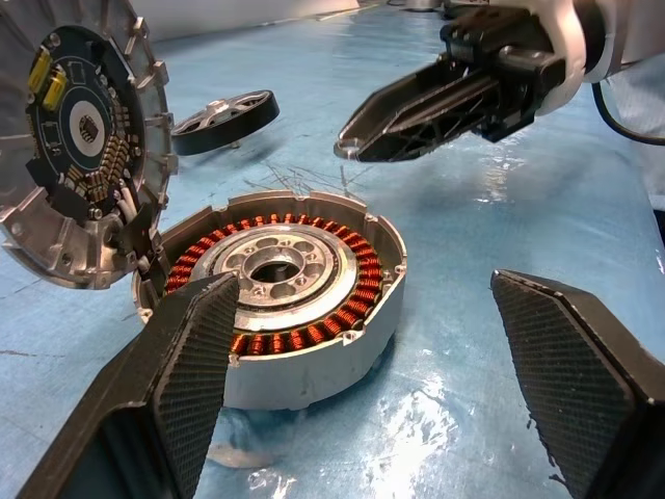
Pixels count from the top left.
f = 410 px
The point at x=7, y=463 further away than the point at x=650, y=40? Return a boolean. false
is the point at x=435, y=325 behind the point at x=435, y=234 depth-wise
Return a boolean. false
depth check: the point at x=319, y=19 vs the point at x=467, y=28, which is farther It would be the point at x=319, y=19.
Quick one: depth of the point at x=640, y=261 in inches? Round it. The depth is 7 in.
